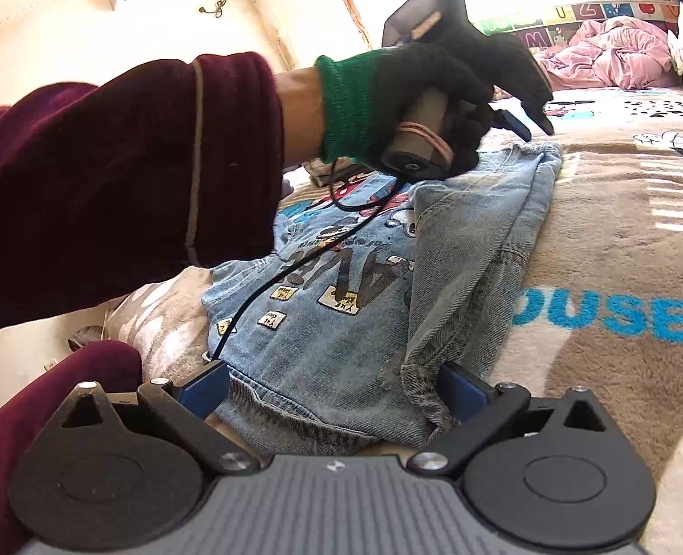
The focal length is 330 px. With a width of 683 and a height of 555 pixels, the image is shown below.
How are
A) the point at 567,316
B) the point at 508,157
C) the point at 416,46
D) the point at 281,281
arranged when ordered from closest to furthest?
the point at 567,316 < the point at 416,46 < the point at 281,281 < the point at 508,157

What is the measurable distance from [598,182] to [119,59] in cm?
231.4

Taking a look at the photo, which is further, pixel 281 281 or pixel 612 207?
pixel 281 281

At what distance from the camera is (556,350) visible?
125 millimetres

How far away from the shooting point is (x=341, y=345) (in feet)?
0.628

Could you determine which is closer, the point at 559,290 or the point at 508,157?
the point at 559,290

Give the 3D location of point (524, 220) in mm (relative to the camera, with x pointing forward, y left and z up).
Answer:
(202, -126, 40)

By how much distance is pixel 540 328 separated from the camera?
0.459 ft

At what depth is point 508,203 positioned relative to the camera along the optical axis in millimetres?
221

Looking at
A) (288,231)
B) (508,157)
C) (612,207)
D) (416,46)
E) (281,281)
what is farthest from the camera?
(288,231)

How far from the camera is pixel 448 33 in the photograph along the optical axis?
17.8 centimetres

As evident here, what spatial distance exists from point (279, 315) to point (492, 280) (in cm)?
15.1

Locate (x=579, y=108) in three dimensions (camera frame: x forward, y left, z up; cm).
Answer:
(54.9, -55.4, 39.5)

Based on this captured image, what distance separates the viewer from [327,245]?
0.278 m

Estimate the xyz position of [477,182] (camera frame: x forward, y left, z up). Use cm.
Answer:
(28.9, -13.0, 9.1)

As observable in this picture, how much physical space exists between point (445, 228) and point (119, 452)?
0.210 meters

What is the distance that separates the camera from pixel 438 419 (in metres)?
0.113

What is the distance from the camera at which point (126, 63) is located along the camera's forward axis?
4.562ft

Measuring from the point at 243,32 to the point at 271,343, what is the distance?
2639mm

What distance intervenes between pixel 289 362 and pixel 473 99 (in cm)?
21.5

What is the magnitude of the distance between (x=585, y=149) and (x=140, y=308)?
67.5cm

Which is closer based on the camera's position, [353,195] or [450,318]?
[450,318]

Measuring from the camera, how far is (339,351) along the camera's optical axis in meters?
0.189
